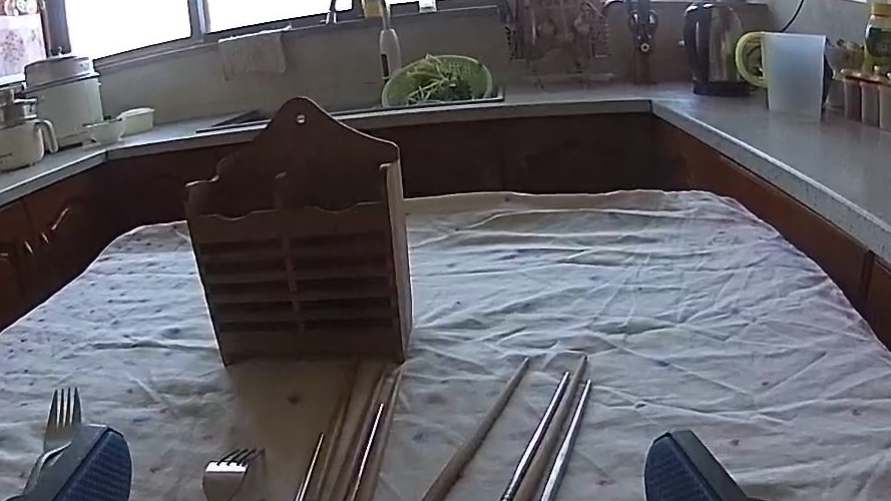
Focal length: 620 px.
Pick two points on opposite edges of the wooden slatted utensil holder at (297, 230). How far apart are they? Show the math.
Physical size ≈ 19.2 cm
Opposite edges: (288, 101), (306, 356)
Size in the image = √((306 - 288)² + (356 - 101)²) = 256 px
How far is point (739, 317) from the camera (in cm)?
41.4
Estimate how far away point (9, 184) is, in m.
1.276
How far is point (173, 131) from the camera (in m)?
1.741
